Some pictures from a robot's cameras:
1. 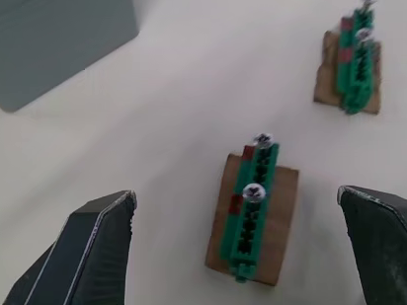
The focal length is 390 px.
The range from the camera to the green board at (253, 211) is 12 cm.
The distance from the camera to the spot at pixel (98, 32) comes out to 17 cm.
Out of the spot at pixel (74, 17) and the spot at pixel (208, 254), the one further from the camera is the spot at pixel (74, 17).
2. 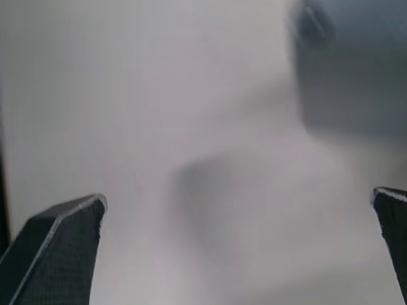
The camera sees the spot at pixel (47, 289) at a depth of 7 cm.
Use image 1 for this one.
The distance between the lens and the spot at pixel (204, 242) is 13 cm.
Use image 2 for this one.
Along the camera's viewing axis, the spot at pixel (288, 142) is 13 cm out.
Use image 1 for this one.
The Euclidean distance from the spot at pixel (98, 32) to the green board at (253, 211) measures 10 cm.
